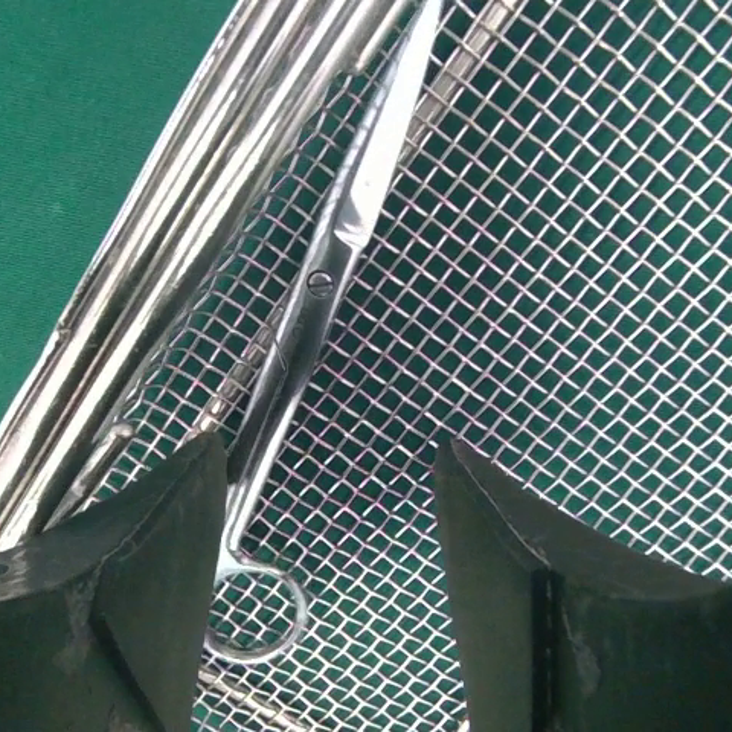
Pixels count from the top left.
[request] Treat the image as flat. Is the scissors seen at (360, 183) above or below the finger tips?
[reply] In the image, the scissors seen at (360, 183) is above the finger tips.
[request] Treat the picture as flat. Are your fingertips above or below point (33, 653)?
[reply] The fingertips appear above point (33, 653) in the picture.
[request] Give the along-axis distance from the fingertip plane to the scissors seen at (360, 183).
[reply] Something like 3.0 centimetres.
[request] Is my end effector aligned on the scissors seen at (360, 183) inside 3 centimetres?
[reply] Nope
